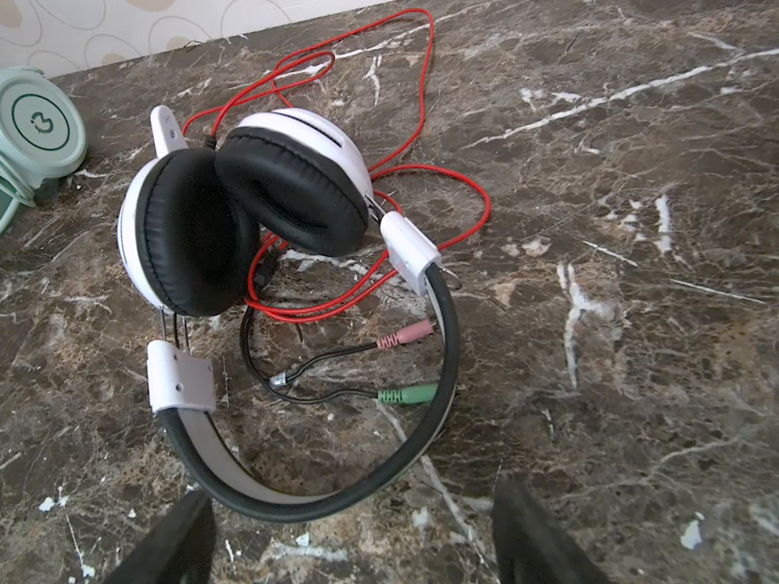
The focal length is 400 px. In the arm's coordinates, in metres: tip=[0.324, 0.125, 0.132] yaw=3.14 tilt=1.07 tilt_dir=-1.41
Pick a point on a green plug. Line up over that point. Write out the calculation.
Green plug: at (417, 393)
Going straight down, the gripper lands at: (422, 531)
Gap right in the image ≈ 0.005 m
Gap up in the image ≈ 0.061 m
Image right, in the arm's axes = (cos(yaw), sin(yaw)) = (cos(3.14), sin(3.14)) = (-1.000, 0.002)
Image up, in the arm's axes = (-sin(yaw), cos(yaw)) = (-0.002, -1.000)
Move = gap right × image right + gap up × image up = 0.005 × (-1.000, 0.002) + 0.061 × (-0.002, -1.000) = (-0.005, -0.061) m
New position = tip + move = (0.324, 0.125) + (-0.005, -0.061) = (0.319, 0.064) m
Length of the move = √((-0.005)² + (-0.061)²) = 0.061 m
Lined up already (within 0.02 m)? 0.061 ≥ 0.02, so no
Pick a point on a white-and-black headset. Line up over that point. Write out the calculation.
White-and-black headset: at (282, 176)
Going straight down, the gripper lands at: (422, 531)
Gap right in the image ≈ -0.045 m
Gap up in the image ≈ 0.149 m
Image right, in the arm's axes = (cos(yaw), sin(yaw)) = (cos(3.14), sin(3.14)) = (-1.000, 0.002)
Image up, in the arm's axes = (-sin(yaw), cos(yaw)) = (-0.002, -1.000)
Move = gap right × image right + gap up × image up = -0.045 × (-1.000, 0.002) + 0.149 × (-0.002, -1.000) = (0.045, -0.149) m
New position = tip + move = (0.324, 0.125) + (0.045, -0.149) = (0.369, -0.024) m
Length of the move = √(0.045² + (-0.149)²) = 0.156 m
Lined up already (within 0.02 m)? 0.156 ≥ 0.02, so no
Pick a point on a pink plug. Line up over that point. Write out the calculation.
Pink plug: at (421, 329)
Going straight down, the gripper lands at: (422, 531)
Gap right in the image ≈ 0.011 m
Gap up in the image ≈ 0.096 m
Image right, in the arm's axes = (cos(yaw), sin(yaw)) = (cos(3.14), sin(3.14)) = (-1.000, 0.002)
Image up, in the arm's axes = (-sin(yaw), cos(yaw)) = (-0.002, -1.000)
Move = gap right × image right + gap up × image up = 0.011 × (-1.000, 0.002) + 0.096 × (-0.002, -1.000) = (-0.011, -0.096) m
New position = tip + move = (0.324, 0.125) + (-0.011, -0.096) = (0.313, 0.029) m
Length of the move = √((-0.011)² + (-0.096)²) = 0.097 m
Lined up already (within 0.02 m)? 0.097 ≥ 0.02, so no
